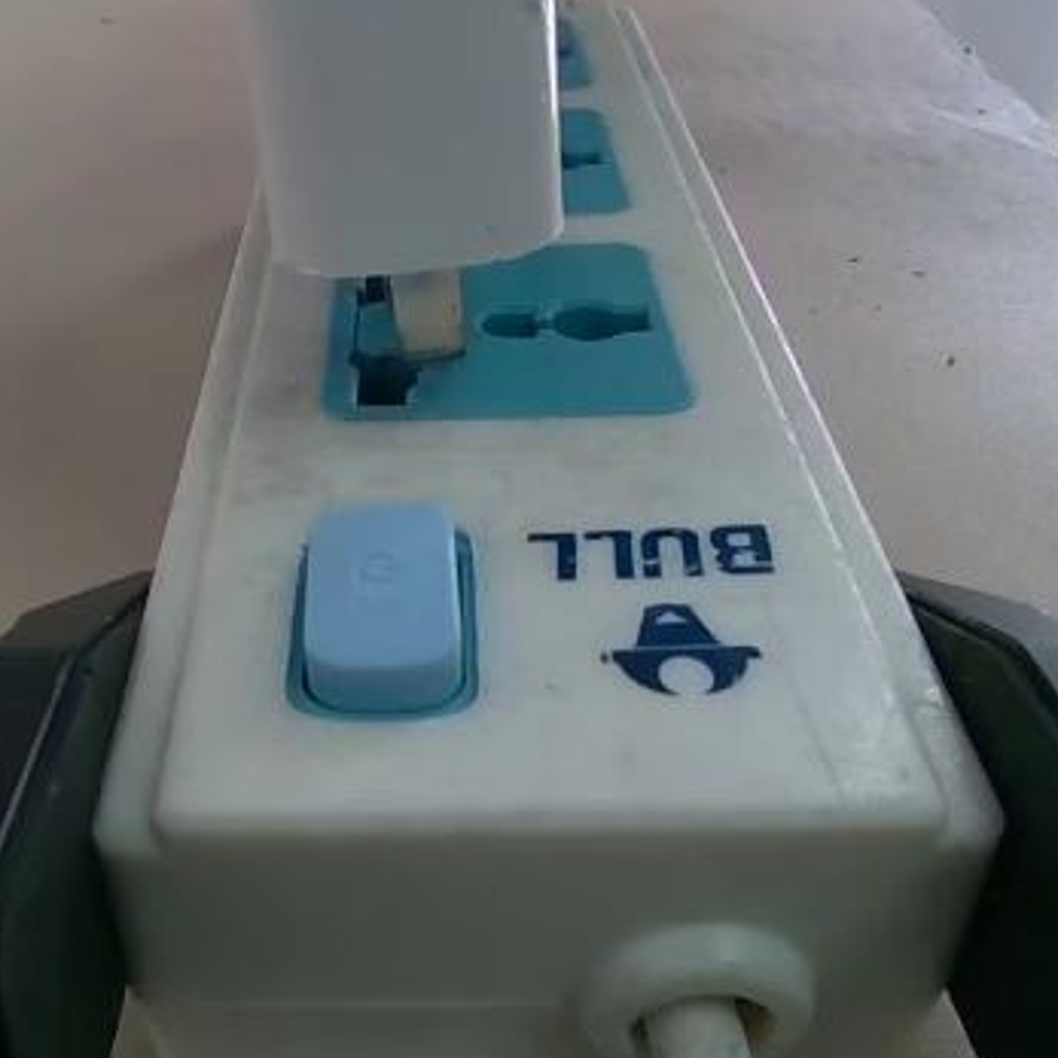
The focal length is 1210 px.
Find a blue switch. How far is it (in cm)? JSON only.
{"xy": [385, 614], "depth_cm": 8.3}
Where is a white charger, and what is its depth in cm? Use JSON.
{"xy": [388, 16], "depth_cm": 8.2}
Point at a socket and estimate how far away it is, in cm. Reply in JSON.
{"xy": [507, 355], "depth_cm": 11.6}
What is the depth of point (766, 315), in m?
0.123
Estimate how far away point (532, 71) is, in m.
0.087
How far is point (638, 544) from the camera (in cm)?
9.4
